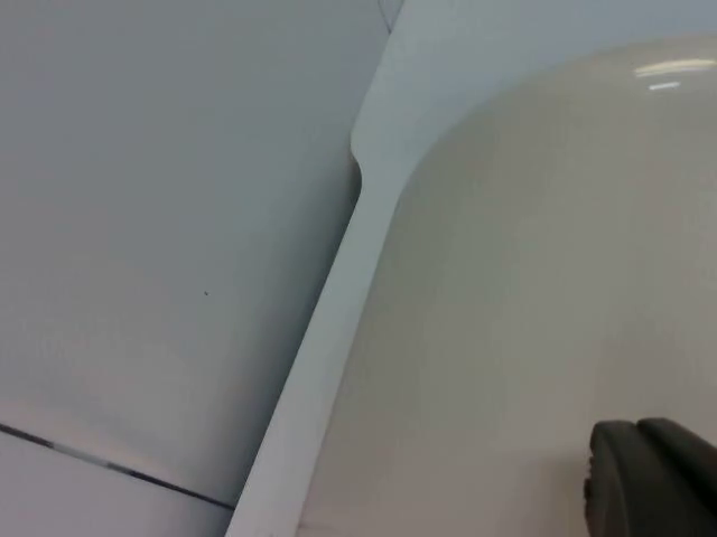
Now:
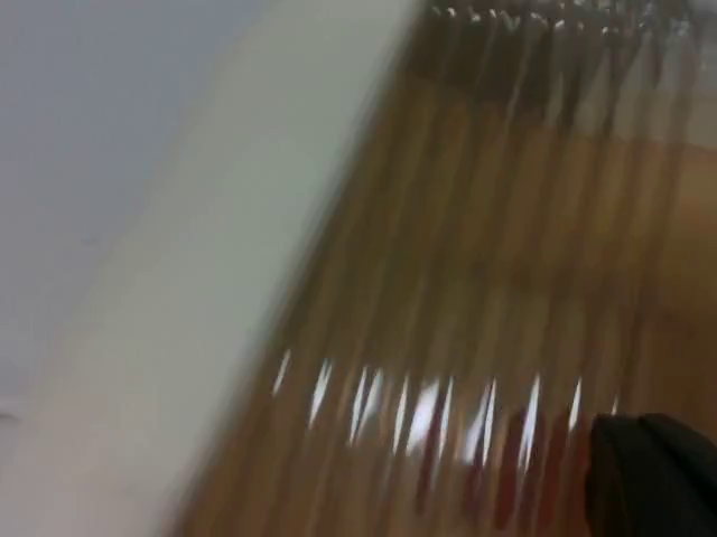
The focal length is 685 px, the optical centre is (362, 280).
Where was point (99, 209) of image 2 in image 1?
[237, 291]
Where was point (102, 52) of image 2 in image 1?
[253, 144]
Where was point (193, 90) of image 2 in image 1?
[313, 175]
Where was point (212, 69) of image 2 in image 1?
[328, 155]
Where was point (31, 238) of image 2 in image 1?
[186, 322]
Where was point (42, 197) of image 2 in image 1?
[198, 282]
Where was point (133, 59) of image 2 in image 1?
[274, 150]
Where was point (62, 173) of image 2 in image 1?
[214, 259]
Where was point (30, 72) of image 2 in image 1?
[201, 166]
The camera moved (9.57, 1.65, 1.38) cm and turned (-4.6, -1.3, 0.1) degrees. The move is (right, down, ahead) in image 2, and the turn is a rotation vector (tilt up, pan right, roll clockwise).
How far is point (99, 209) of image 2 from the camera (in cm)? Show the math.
Same point in image 1: (237, 291)
Lens distortion: small
Corrected for the turn = (237, 291) rotated by (4.6, 1.3, -0.1) degrees = (253, 236)
Shift in x = 253 − 99 = 154 px
Pixels from centre = 253 − 362 = -109 px
Depth = (focal length × move right − pixels from centre × move ahead) / shift = (685 × 9.57 − (-109) × 1.38) / 154 = (6555.45 − (-150.42)) / 154 = 6705.87 / 154 = 43.5 cm
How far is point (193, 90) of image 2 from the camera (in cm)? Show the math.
Same point in image 1: (313, 175)
Lens distortion: small
Corrected for the turn = (313, 175) rotated by (4.6, 1.3, -0.1) degrees = (328, 118)
Shift in x = 328 − 193 = 135 px
Pixels from centre = 328 − 362 = -34 px
Depth = (focal length × move right − pixels from centre × move ahead) / shift = (685 × 9.57 − (-34) × 1.38) / 135 = (6555.45 − (-46.92)) / 135 = 6602.37 / 135 = 48.9 cm
